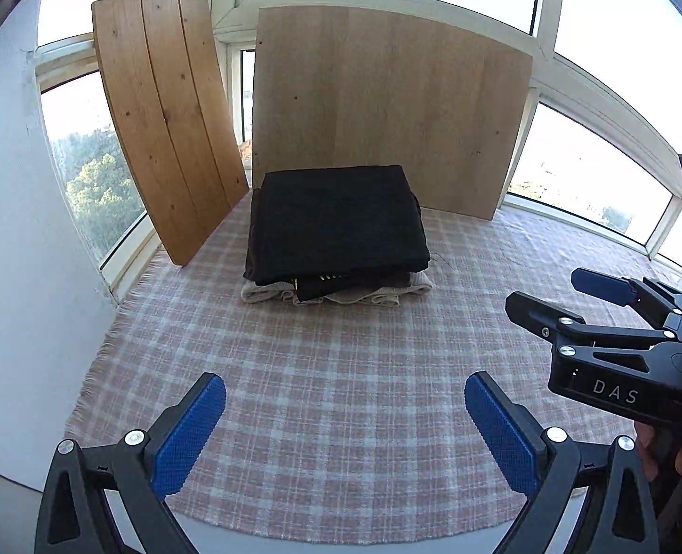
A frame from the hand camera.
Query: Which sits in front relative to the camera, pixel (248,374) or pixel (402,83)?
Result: pixel (248,374)
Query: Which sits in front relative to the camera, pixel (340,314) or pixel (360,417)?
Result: pixel (360,417)
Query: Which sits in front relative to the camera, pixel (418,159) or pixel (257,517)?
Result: pixel (257,517)
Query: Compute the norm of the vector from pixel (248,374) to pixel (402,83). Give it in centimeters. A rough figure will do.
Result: 52
